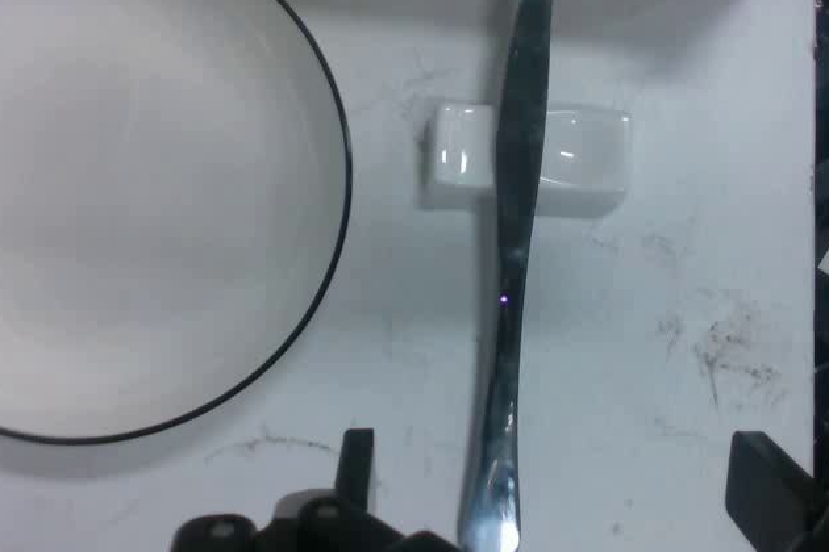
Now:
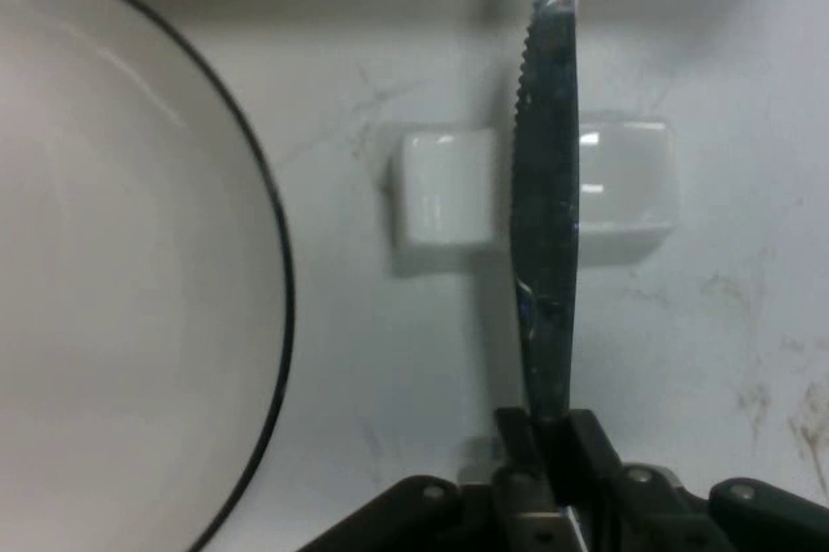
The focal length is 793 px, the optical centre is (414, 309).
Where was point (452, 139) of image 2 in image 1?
[473, 111]
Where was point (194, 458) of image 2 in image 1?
[263, 314]
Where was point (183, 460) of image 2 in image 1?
[255, 315]
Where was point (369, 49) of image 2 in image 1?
[422, 40]
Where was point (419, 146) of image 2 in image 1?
[449, 113]
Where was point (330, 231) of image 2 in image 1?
[378, 169]
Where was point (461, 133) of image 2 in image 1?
[480, 106]
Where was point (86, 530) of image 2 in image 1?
[182, 355]
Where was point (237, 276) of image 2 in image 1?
[308, 191]
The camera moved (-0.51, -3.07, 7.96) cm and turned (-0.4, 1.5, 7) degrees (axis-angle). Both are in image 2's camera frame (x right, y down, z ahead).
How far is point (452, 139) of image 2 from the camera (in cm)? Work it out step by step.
Match in image 1: (473, 111)
Lens distortion: small
Corrected for the turn = (473, 111) rotated by (0.4, -1.5, -7) degrees = (427, 101)
Disparity in y = 101 - 139 = -38 px
Pixels from centre = 101 - 309 = -208 px
Depth = (focal length * move down - pixels from centre * move ahead) / disparity = (793 * (-3.07) - (-208) * 7.96) / (-38) = (-2434.51 - (-1655.68)) / (-38) = -778.83 / (-38) = 20.5 cm
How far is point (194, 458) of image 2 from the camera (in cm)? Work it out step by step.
Match in image 1: (263, 314)
Lens distortion: small
Corrected for the turn = (263, 314) rotated by (0.4, -1.5, -7) degrees = (243, 328)
Disparity in y = 328 - 458 = -130 px
Pixels from centre = 328 - 309 = 19 px
Depth = (focal length * move down - pixels from centre * move ahead) / disparity = (793 * (-3.07) - 19 * 7.96) / (-130) = (-2434.51 - 151.24) / (-130) = -2585.75 / (-130) = 19.9 cm
